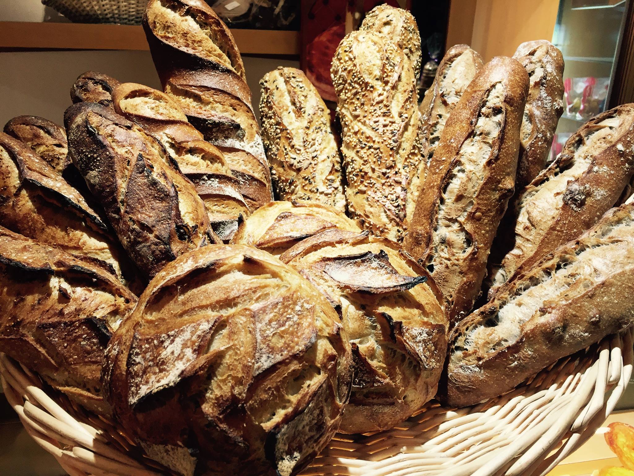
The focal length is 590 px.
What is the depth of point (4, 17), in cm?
63.0
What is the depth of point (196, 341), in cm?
37.3
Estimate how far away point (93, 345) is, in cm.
45.2
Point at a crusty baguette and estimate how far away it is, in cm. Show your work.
Position in the image: (471, 184)
Edges: (452, 323), (503, 56)
Size in the image = sqrt((503 - 452)**2 + (323 - 56)**2) = 272 px
True size ~ 26.0 cm
Depth = focal length * true size / size in the image = 590 * 26.0 / 272 = 56.4 cm
